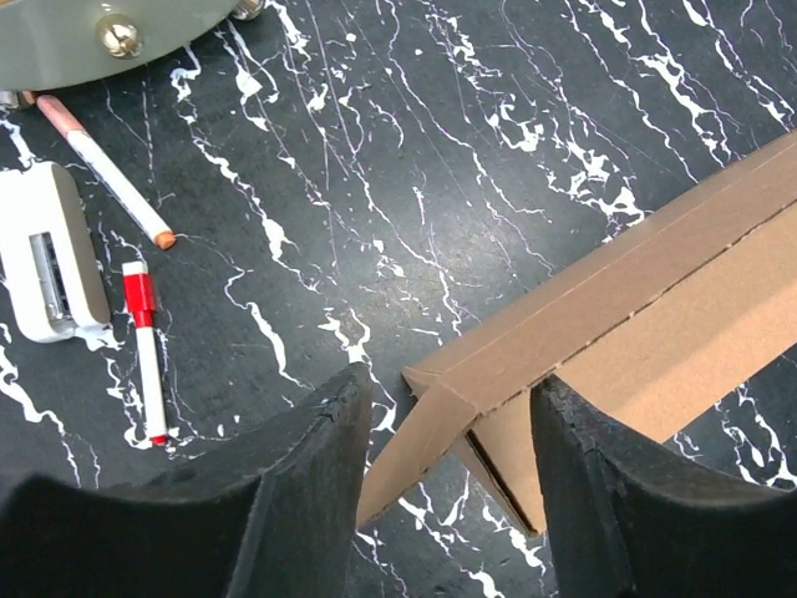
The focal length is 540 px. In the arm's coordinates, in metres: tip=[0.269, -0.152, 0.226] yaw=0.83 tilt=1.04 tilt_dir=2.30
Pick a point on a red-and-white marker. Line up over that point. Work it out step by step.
Red-and-white marker: pixel (146, 354)
Spot straight below the gripper: (402, 380)
Offset right in the picture ~ -0.157 m
Offset up in the picture ~ 0.015 m
Picture right, in the arm's axes = (cos(yaw), sin(yaw)) = (cos(0.83), sin(0.83)) = (0.675, 0.738)
Picture up, in the arm's axes = (-sin(yaw), cos(yaw)) = (-0.738, 0.675)
Move = offset right * picture right + offset up * picture up = -0.157 * (0.675, 0.738) + 0.015 * (-0.738, 0.675) = (-0.117, -0.106) m
Goal = tip + move = (0.269, -0.152) + (-0.117, -0.106) = (0.152, -0.258) m
Length of the move = sqrt((-0.117)**2 + (-0.106)**2) = 0.158 m
Lined up before moving (within 0.02 m)? 0.158 >= 0.02, so no
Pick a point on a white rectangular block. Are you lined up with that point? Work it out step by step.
White rectangular block: pixel (44, 251)
Spot straight below the gripper: (402, 380)
Offset right in the picture ~ -0.210 m
Offset up in the picture ~ 0.073 m
Picture right, in the arm's axes = (cos(yaw), sin(yaw)) = (cos(0.83), sin(0.83)) = (0.675, 0.738)
Picture up, in the arm's axes = (-sin(yaw), cos(yaw)) = (-0.738, 0.675)
Move = offset right * picture right + offset up * picture up = -0.210 * (0.675, 0.738) + 0.073 * (-0.738, 0.675) = (-0.196, -0.106) m
Goal = tip + move = (0.269, -0.152) + (-0.196, -0.106) = (0.073, -0.258) m
Length of the move = sqrt((-0.196)**2 + (-0.106)**2) = 0.223 m
Lined up (within 0.02 m)? 0.223 >= 0.02, so no
